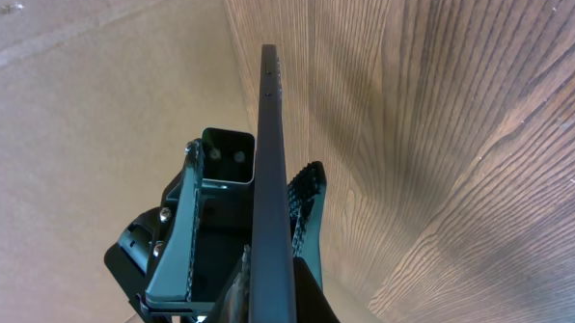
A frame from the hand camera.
Question: the depth at the surface at [342, 151] (mm)? Answer in JSON.
Answer: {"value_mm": 455}

Question: the camera and the surface at [86, 229] less than 1000 mm apart? Answer in JSON.
Answer: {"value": true}

Question: Give me the depth of the surface at [142, 198]. (Unit: mm) Answer in JSON.
Answer: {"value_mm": 547}

Question: Depth estimate for the surface at [522, 282], please. (Unit: mm) Answer in JSON.
Answer: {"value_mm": 354}

